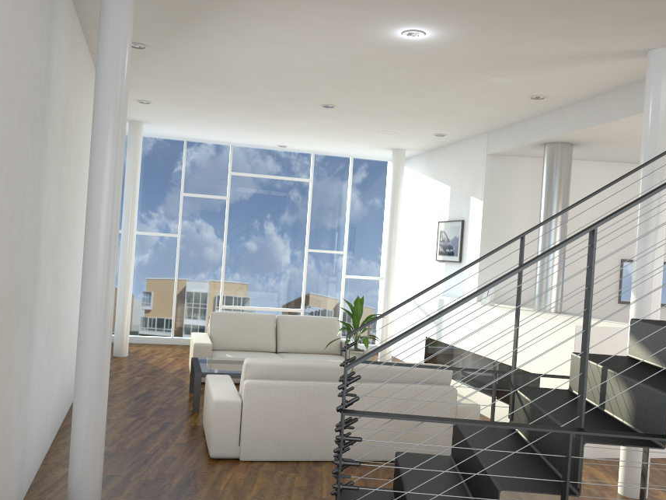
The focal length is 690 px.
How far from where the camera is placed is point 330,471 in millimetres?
3769

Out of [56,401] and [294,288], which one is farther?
[294,288]

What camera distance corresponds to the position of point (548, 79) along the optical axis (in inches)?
177

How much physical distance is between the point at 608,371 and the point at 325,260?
607cm

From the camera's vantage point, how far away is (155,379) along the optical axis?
5.94 metres

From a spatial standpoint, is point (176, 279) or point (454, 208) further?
point (176, 279)

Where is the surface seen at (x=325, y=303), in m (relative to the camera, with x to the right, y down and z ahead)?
(-0.10, 0.67, 8.58)

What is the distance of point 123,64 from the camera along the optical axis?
9.92 feet

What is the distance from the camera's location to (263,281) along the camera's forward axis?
837 cm

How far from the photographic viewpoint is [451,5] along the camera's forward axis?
3285 mm

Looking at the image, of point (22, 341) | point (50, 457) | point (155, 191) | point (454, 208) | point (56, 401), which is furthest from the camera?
point (155, 191)

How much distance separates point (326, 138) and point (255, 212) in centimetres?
152

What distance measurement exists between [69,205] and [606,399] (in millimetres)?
3014

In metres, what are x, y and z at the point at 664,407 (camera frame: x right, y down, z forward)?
(1.02, 0.49, 2.16)

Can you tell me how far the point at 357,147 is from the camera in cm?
776

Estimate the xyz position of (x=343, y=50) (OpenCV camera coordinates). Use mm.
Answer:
(59, -1188, 4108)

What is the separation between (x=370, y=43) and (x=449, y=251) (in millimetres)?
3406

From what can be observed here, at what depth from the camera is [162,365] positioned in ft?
21.8

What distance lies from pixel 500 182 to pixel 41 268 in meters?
4.42

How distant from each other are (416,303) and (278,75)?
3.05 metres

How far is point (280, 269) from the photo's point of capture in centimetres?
842

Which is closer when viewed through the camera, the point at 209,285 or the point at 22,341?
the point at 22,341

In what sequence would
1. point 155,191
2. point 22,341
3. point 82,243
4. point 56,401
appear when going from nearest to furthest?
1. point 22,341
2. point 56,401
3. point 82,243
4. point 155,191
